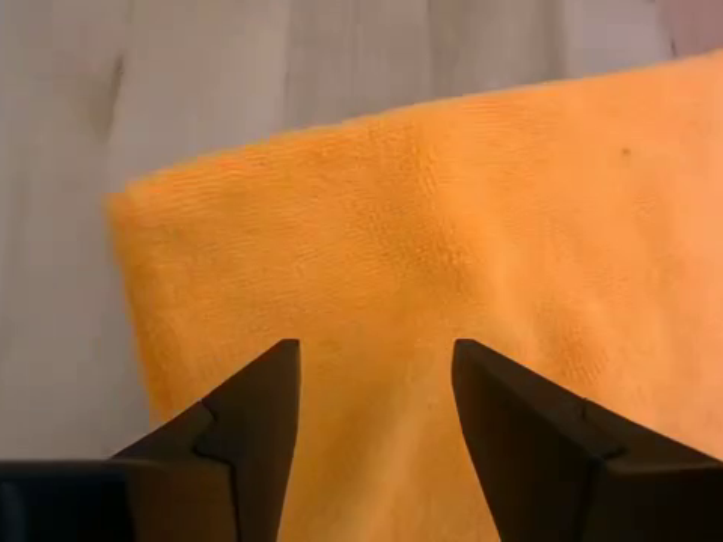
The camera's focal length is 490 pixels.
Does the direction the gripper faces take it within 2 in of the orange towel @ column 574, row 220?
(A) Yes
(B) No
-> B
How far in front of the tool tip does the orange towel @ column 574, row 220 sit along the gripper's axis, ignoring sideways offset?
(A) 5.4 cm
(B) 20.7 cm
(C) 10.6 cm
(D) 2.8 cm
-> A
